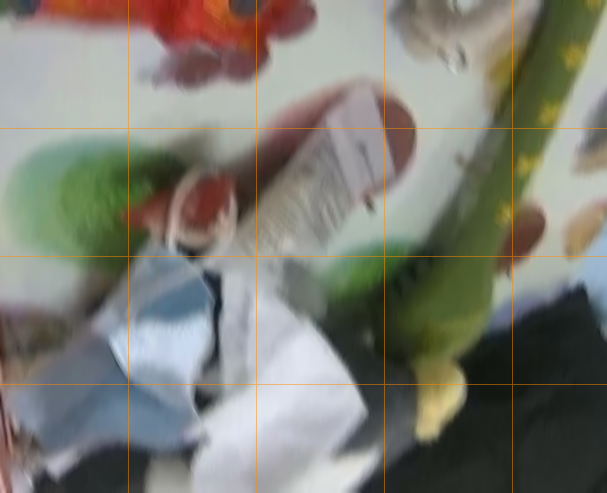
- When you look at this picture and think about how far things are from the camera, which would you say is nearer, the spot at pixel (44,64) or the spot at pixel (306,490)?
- The spot at pixel (44,64), it seems.
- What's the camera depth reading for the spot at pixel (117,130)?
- It's 262 mm away.
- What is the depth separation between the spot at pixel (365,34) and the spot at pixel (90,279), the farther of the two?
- by 58 mm
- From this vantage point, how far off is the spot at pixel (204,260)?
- Maybe 289 mm.
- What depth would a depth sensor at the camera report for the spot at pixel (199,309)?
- Estimated at 293 mm.
